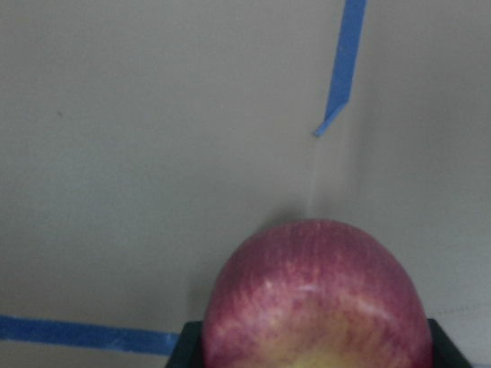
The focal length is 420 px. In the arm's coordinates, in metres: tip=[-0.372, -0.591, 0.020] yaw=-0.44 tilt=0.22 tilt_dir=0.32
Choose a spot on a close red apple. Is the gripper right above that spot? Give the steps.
Close red apple: pixel (315, 319)
Where the gripper would land: (307, 335)
Error right in the image ≈ -0.005 m
Error up in the image ≈ 0.017 m
Image right, in the arm's axes = (cos(yaw), sin(yaw)) = (cos(-0.44), sin(-0.44)) = (0.905, -0.426)
Image up, in the arm's axes = (-sin(yaw), cos(yaw)) = (0.426, 0.905)
Move = error right × image right + error up × image up = -0.005 × (0.905, -0.426) + 0.017 × (0.426, 0.905) = (0.003, 0.018) m
Goal = tip + move = (-0.372, -0.591) + (0.003, 0.018) = (-0.369, -0.573) m
Length of the move = √(0.003² + 0.018²) = 0.018 m
Lined up (within 0.02 m)? 0.018 < 0.02, so yes
